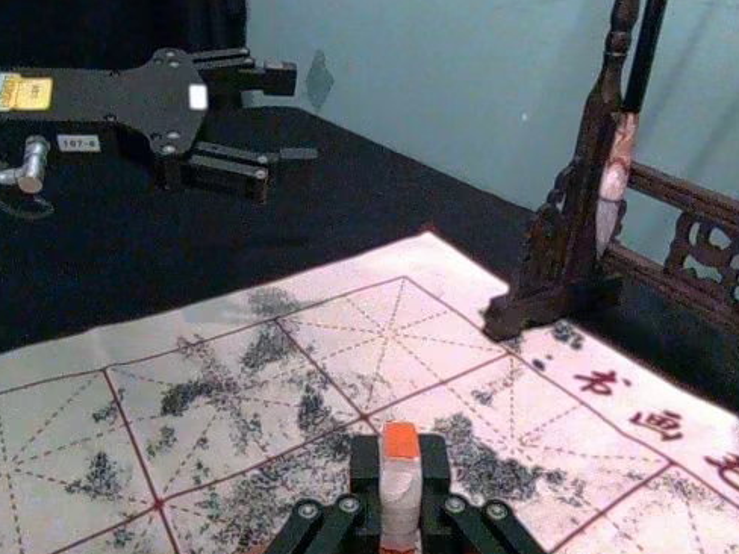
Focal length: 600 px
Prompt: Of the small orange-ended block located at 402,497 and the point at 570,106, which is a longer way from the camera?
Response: The point at 570,106.

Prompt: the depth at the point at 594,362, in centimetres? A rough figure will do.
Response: 33 cm.

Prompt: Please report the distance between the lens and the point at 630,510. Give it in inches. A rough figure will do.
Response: 10 in.

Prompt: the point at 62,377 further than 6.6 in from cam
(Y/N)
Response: Y.

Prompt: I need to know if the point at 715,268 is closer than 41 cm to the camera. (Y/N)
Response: Y.

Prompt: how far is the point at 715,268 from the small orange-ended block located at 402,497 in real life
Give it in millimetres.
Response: 229 mm.

